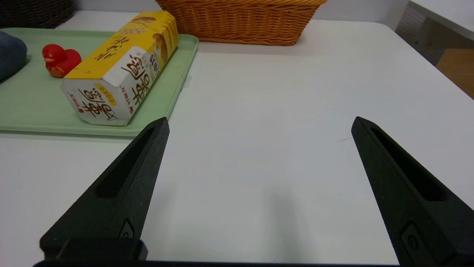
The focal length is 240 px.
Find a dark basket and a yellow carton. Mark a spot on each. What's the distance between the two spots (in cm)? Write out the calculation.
Dark basket: at (23, 13), depth: about 43.5 cm
Yellow carton: at (106, 86), depth: about 23.2 cm
Offset across the image: about 31.5 cm
Depth offset = 43.5 - 23.2 = 20.3 cm
Distance = sqrt(offset across the image^2 + depth offset^2) = sqrt(31.5^2 + 20.3^2) = 37.5 cm
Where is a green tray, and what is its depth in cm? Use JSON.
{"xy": [37, 110], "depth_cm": 28.8}
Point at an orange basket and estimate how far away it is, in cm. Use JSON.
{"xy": [242, 21], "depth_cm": 40.8}
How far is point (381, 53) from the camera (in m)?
0.438
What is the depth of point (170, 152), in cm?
24.7
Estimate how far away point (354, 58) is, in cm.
41.9
